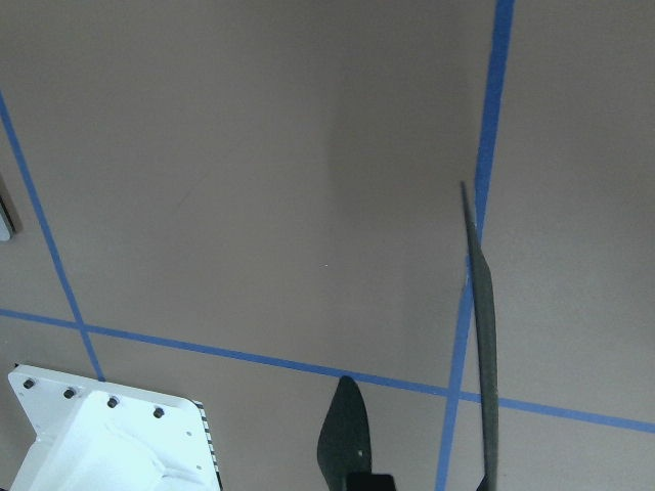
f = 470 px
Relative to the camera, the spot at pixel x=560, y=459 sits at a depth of 423 mm.
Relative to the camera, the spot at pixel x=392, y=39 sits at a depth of 290 mm.
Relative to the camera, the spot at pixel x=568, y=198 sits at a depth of 309 mm.
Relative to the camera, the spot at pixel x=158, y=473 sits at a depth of 584 mm.
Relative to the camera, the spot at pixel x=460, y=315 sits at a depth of 376 mm.
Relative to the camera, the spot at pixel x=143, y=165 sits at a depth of 387 mm.
